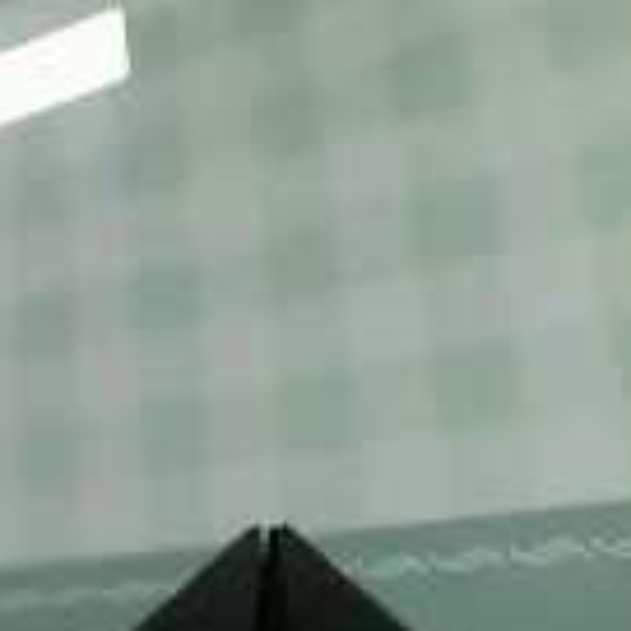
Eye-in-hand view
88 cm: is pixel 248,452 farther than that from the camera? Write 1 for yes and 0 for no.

0

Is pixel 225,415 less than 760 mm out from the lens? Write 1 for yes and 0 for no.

1

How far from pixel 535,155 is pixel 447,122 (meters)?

Around 0.047 m.

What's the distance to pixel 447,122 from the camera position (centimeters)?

The depth is 52.1 cm.

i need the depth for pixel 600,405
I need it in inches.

Approximately 18.1 in.

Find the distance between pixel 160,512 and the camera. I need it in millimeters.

Maybe 537 mm.

